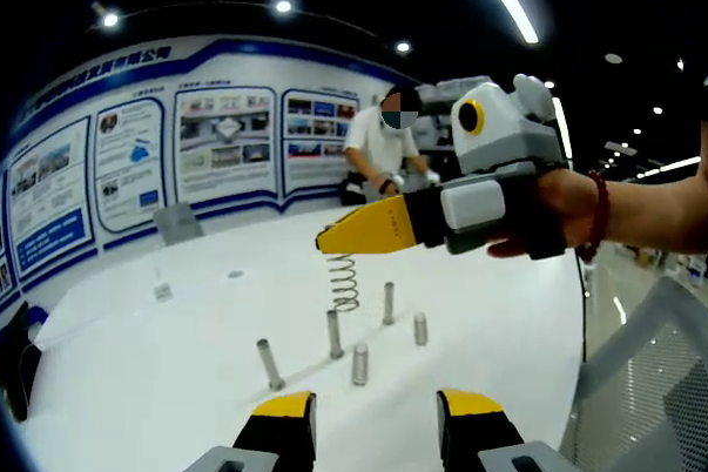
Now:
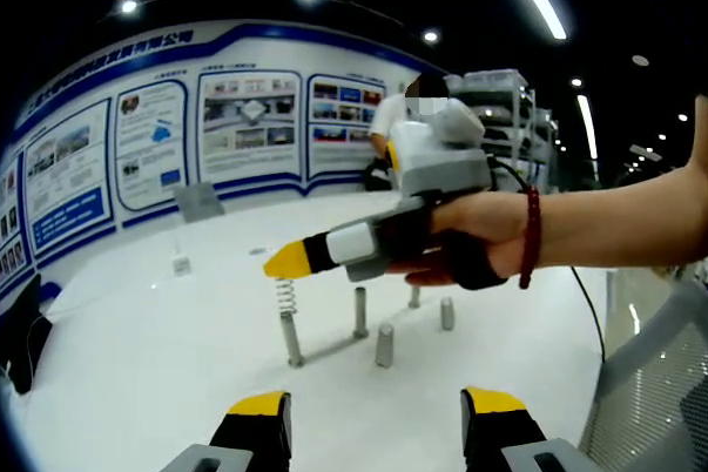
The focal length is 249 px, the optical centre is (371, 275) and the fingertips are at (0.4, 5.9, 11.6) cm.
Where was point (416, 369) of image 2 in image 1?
[392, 383]
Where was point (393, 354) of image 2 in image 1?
[369, 371]
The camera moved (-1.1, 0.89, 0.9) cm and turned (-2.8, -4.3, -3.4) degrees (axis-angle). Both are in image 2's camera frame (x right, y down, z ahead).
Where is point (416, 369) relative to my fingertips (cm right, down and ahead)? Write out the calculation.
In image 1: (392, 383)
Lens distortion: too large to triangulate
Estimated depth ≈ 22.5 cm
Right of the camera ≈ 4.4 cm
Down from the camera ≈ 9.0 cm
Offset = (right, down, depth) - fingertips = (4.4, 9.0, 22.5) - (0.4, 5.9, 11.6) = (4.0, 3.1, 10.9) cm
Would the fingertips close on that exact spot? no
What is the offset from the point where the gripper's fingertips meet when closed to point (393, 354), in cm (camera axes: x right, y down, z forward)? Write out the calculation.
In image 1: (369, 371)
Lens distortion: too large to triangulate
Estimated depth ≈ 24.5 cm
Right of the camera ≈ 2.3 cm
Down from the camera ≈ 8.0 cm
Offset = (right, down, depth) - fingertips = (2.3, 8.0, 24.5) - (0.4, 5.9, 11.6) = (1.9, 2.1, 12.9) cm
Would the fingertips close on that exact spot? no
